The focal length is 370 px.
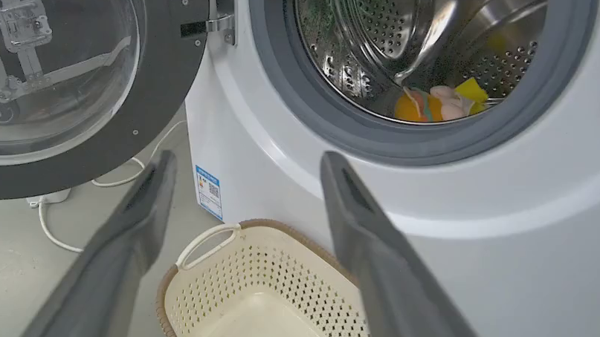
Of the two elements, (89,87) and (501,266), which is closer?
(89,87)

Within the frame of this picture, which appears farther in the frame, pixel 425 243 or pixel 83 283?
pixel 425 243

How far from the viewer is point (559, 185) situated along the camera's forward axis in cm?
35.1

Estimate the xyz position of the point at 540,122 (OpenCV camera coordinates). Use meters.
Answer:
(0.202, -0.040, 0.338)

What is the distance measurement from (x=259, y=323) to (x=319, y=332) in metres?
0.096

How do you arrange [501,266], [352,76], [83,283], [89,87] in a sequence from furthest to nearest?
[352,76], [501,266], [89,87], [83,283]

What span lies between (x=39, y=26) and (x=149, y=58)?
0.139 meters

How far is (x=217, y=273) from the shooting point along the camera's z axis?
0.579 m

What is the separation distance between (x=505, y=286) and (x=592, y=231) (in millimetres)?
109

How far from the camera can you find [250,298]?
2.099 ft

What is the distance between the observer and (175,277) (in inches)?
19.62

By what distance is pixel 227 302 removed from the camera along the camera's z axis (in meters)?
0.618

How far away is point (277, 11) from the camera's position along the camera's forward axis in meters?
0.465

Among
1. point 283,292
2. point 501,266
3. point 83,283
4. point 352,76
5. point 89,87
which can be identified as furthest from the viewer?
point 352,76

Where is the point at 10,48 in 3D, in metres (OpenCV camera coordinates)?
(-0.277, -0.114, 0.298)

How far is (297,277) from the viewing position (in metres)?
0.604

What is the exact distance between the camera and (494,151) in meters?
0.375

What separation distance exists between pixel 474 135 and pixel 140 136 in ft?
1.323

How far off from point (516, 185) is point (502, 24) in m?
0.401

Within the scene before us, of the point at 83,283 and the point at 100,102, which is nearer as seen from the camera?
the point at 83,283

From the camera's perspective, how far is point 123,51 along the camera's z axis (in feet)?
1.161

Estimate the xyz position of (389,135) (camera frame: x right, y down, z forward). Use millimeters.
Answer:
(103, -39, 450)

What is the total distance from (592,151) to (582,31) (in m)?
0.097
